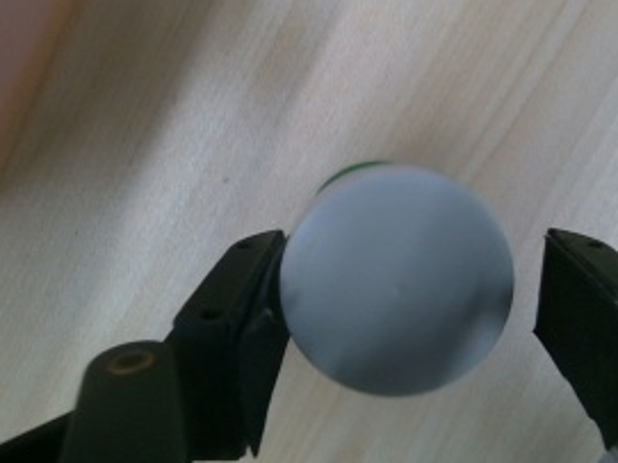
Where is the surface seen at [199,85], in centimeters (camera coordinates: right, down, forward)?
(-2.8, -3.8, 13.3)

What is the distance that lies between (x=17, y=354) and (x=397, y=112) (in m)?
0.125

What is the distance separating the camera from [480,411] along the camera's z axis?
0.479 ft

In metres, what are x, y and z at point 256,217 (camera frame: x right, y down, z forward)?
(-0.014, -0.004, 0.139)

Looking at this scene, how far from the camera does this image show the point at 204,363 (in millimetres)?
71

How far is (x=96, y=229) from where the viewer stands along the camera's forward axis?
14.1 centimetres

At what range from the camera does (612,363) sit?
7.0 centimetres

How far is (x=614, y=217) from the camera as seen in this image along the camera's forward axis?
5.27 inches

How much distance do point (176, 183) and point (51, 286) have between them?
0.148 ft

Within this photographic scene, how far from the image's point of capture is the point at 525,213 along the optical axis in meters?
0.135

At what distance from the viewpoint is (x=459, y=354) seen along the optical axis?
8.5cm

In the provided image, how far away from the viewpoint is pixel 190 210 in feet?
0.456

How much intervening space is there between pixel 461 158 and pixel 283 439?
0.098 metres

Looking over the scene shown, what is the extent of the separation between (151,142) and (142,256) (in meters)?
0.031

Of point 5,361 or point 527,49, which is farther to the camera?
point 5,361

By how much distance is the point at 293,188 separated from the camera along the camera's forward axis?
137 mm

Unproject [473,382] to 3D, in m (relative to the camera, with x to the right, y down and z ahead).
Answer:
(0.050, 0.046, 0.144)

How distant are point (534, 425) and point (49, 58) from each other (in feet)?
0.561

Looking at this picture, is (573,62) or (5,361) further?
(5,361)

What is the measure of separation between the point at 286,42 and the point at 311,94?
15 millimetres
